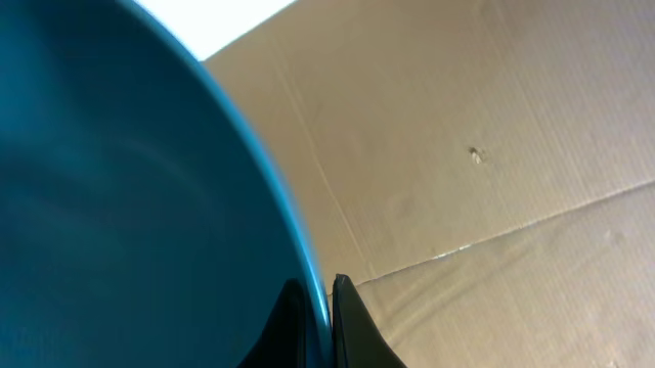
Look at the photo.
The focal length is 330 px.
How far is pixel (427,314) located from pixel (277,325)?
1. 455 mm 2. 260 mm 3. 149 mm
1
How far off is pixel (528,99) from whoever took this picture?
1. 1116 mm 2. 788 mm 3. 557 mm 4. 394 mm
4
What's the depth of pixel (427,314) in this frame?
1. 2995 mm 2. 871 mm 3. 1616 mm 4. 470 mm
4
